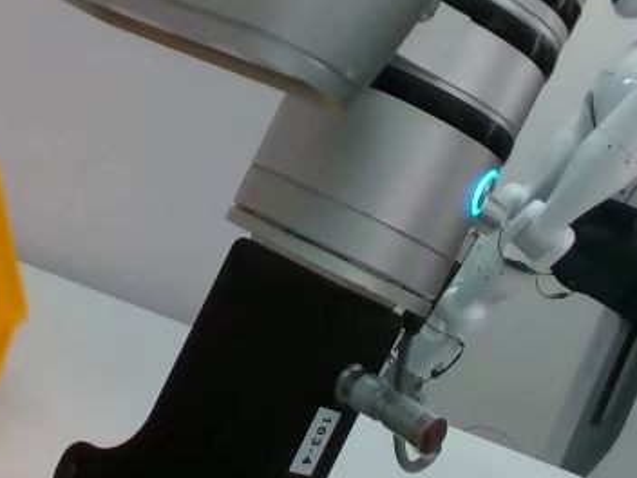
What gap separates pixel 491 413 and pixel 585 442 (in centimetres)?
37.8

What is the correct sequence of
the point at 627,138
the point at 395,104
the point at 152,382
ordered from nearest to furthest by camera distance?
the point at 395,104, the point at 152,382, the point at 627,138

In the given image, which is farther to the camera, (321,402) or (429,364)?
(429,364)

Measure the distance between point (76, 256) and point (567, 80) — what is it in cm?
171.5

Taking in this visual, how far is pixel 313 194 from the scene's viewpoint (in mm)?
251

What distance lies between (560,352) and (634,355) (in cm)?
36.9

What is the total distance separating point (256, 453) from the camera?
251mm

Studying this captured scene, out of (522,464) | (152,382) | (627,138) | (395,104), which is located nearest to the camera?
(395,104)

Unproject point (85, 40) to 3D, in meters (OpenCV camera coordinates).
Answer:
(-0.167, -0.143, 0.793)

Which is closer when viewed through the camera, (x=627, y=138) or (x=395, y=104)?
(x=395, y=104)

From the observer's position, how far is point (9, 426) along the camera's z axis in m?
0.51

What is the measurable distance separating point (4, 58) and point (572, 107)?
1.73 metres

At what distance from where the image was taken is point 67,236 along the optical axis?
2.676 ft

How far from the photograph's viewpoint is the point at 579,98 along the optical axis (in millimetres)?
2348

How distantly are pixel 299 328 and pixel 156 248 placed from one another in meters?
0.57

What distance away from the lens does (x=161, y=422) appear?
25.8 centimetres

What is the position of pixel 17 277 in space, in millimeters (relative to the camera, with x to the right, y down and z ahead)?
(-132, 17, 477)

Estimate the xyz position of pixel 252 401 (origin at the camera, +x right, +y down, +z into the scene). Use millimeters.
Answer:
(-15, 37, 252)

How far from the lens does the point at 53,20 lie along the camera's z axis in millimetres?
792

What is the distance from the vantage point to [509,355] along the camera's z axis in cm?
238.6

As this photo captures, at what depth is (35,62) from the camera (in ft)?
2.62

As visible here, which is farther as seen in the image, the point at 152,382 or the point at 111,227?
the point at 111,227

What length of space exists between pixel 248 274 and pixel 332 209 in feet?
0.08
